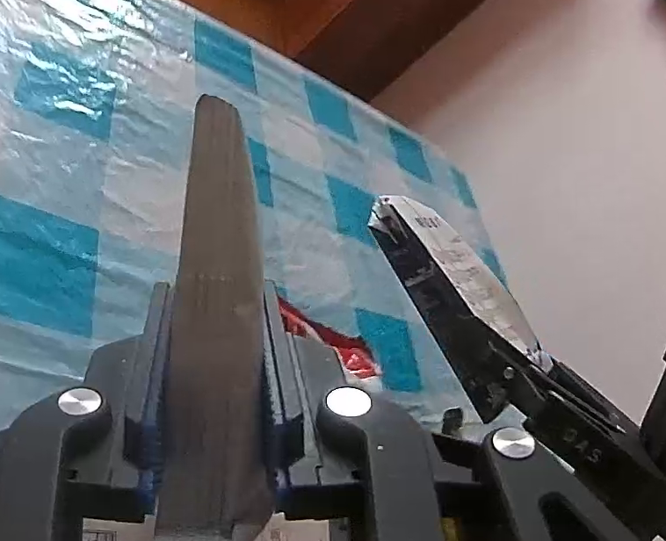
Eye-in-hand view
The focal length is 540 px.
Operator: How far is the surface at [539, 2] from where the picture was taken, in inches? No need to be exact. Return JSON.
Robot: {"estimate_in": 50}
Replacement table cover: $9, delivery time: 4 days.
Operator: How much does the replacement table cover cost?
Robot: The replacement table cover costs $9.
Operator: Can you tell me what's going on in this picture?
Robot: A dark gripper has a long grey-brown object between its jaws, in front of a blue-and-white checked covering, with a black-and-white object off to the right and a pale wall behind.
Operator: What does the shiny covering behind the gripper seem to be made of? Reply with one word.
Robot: Plastic
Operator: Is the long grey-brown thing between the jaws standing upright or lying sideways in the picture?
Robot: It is pointing upright in the picture.
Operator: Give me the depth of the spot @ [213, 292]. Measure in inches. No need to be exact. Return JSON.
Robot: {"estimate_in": 4}
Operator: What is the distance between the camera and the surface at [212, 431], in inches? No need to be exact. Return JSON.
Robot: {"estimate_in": 4}
